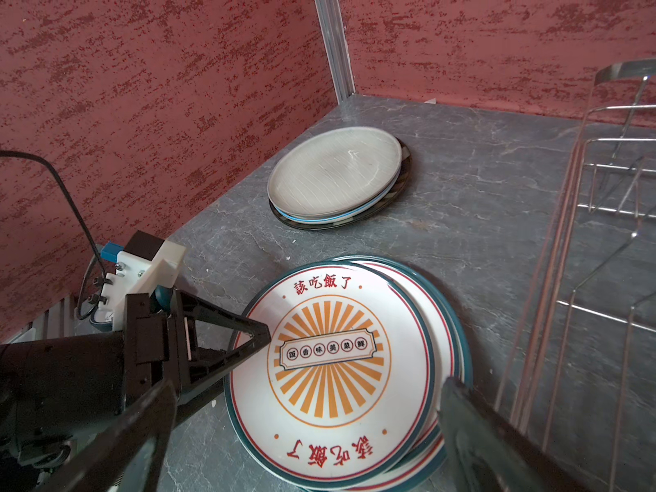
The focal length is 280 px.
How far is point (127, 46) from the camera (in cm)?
43.4
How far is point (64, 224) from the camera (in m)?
0.474
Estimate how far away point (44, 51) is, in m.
0.385
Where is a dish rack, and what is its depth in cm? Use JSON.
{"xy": [599, 392], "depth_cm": 19.8}
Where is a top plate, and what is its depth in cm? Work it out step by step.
Position in the image: (342, 166)
Endpoints: (270, 198), (400, 145)
Apparent size = √((400 - 270)² + (198 - 145)²) = 140 px
Real size ≈ 20.3 cm
Depth = focal length × real size / apparent size = 280 × 20.3 / 140 = 40.6 cm
